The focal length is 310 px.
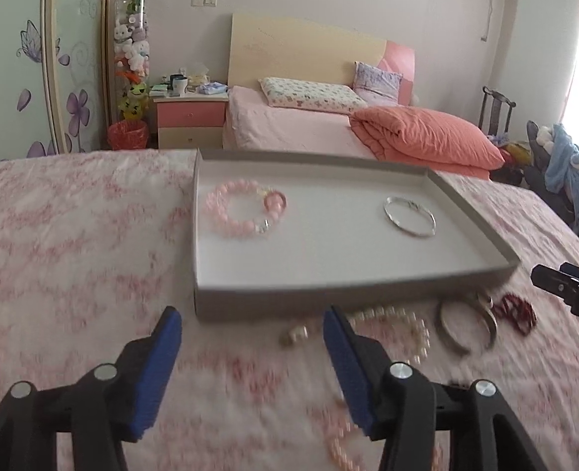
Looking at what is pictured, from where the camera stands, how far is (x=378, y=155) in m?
1.345

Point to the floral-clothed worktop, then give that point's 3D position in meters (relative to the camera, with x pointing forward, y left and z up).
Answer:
(31, 262), at (0.192, 0.218, -0.023)

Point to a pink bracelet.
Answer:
(242,214)

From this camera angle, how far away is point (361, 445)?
0.143 m

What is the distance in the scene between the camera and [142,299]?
0.640ft

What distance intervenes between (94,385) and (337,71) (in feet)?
7.852

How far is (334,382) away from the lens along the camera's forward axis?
0.573 feet

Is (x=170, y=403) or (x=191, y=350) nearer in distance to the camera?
(x=170, y=403)

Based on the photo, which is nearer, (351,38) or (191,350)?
(191,350)

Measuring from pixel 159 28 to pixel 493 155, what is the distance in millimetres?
2176

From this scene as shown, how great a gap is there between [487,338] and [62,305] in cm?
34.6

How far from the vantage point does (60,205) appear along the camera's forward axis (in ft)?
0.849

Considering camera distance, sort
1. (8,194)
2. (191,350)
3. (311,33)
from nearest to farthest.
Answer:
(191,350)
(8,194)
(311,33)

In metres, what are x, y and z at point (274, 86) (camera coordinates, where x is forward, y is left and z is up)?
(1.735, 0.075, 0.921)

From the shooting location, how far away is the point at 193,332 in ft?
0.604

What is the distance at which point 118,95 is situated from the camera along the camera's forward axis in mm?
1654

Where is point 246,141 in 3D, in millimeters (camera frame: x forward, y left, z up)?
(1287, 180, 414)

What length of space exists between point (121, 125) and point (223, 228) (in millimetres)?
1871

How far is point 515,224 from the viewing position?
41.6cm

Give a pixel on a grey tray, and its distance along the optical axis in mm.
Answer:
(354, 294), 204 mm
